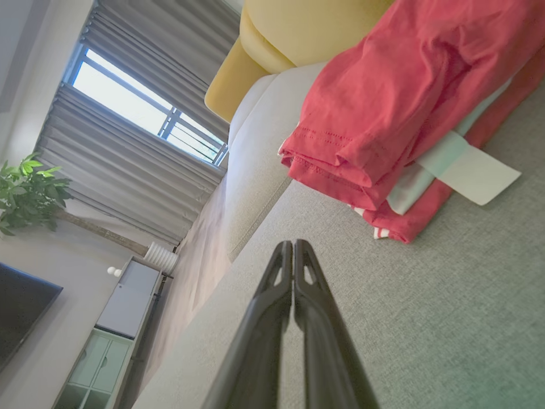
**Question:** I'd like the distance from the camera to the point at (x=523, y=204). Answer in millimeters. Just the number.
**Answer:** 126

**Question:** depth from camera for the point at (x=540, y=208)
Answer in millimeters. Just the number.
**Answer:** 119

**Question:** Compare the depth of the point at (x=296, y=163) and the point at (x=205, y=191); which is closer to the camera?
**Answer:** point at (x=296, y=163)

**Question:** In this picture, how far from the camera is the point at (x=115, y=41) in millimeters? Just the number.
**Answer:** 3217

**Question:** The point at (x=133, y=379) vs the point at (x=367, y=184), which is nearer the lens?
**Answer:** point at (x=367, y=184)

